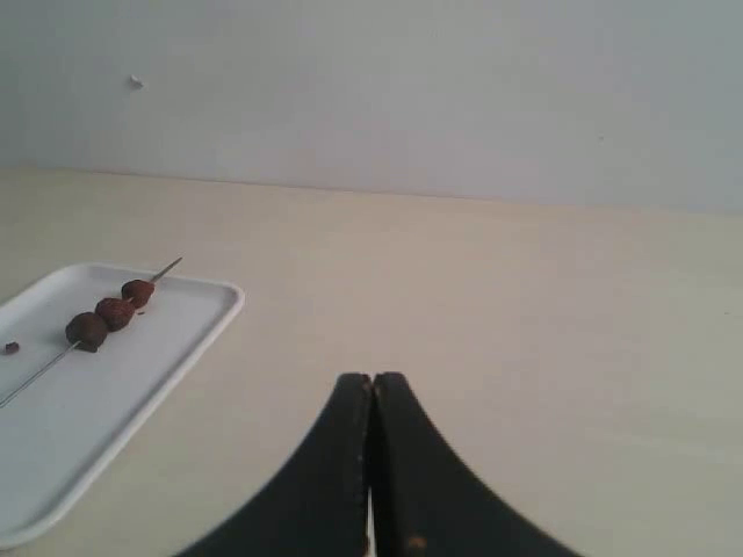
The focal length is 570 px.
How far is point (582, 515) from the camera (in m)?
0.315
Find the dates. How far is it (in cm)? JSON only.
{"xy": [112, 315], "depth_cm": 45.7}
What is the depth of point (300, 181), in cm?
72.6
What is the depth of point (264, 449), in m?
0.357
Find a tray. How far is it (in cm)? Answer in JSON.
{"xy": [175, 349], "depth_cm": 44.3}
